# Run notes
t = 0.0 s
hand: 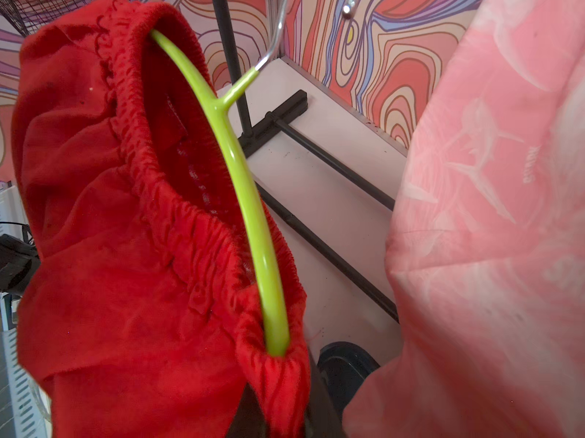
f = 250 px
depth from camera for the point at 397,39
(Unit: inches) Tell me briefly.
20.2 inches.
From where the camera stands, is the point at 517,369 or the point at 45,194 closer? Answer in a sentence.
Pretty sure it's the point at 517,369.
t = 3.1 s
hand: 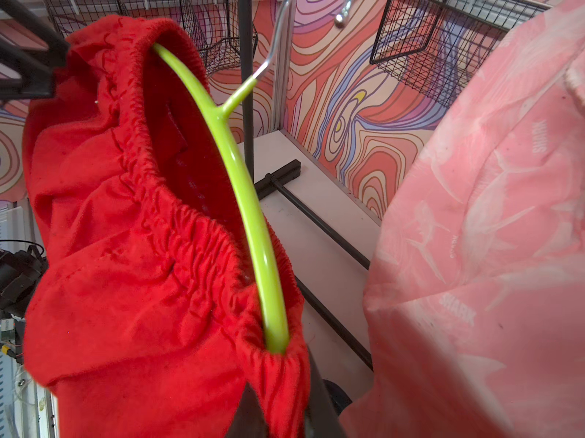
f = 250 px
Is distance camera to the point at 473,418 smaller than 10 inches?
Yes
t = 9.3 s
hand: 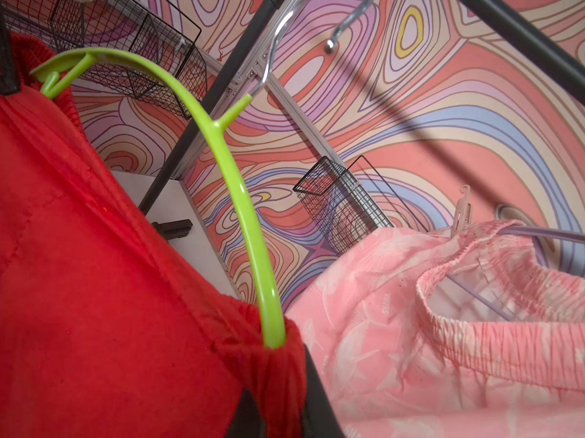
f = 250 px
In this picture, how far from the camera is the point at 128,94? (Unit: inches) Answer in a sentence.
Its depth is about 23.8 inches.
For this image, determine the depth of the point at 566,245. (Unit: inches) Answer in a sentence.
That's 17.9 inches.
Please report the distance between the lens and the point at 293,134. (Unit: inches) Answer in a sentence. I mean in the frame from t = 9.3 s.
The point at 293,134 sits about 28.0 inches away.
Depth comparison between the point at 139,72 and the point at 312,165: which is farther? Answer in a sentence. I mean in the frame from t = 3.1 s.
My answer is the point at 312,165.
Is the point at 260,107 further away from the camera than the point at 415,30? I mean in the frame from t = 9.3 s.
Yes
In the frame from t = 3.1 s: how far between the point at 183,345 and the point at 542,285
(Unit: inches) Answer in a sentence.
That's roughly 6.1 inches.
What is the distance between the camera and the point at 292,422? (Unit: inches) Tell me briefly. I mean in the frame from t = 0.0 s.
Depth: 2.4 inches.
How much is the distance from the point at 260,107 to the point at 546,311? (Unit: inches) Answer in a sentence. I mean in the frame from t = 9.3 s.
I get 29.2 inches.
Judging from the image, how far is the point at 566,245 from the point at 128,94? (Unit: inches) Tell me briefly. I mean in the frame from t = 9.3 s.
38.2 inches
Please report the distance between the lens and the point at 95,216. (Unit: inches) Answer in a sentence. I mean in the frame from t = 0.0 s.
The point at 95,216 sits about 4.8 inches away.
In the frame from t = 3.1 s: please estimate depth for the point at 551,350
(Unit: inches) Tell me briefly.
Roughly 4.2 inches from the viewpoint.
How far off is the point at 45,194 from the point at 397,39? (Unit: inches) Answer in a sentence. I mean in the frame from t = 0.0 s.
It comes to 24.2 inches.
